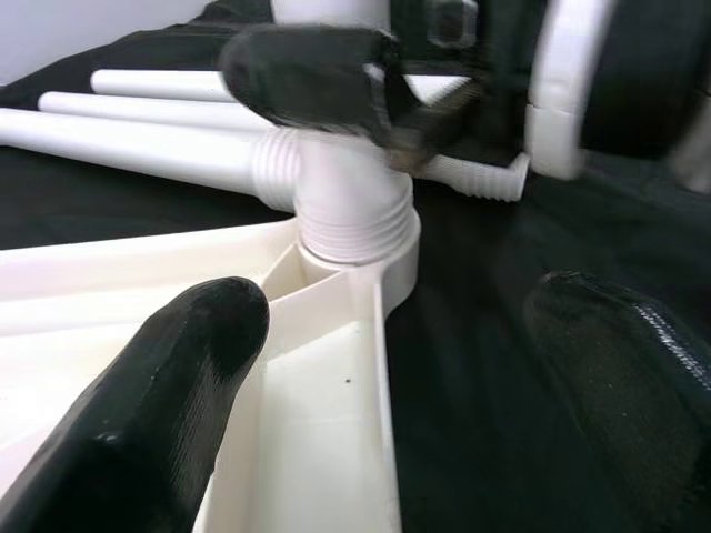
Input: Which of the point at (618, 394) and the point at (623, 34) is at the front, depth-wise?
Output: the point at (618, 394)
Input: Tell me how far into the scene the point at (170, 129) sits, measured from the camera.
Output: 0.270 m
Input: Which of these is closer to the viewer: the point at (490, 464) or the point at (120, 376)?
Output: the point at (120, 376)
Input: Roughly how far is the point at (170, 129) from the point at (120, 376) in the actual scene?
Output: 0.245 m
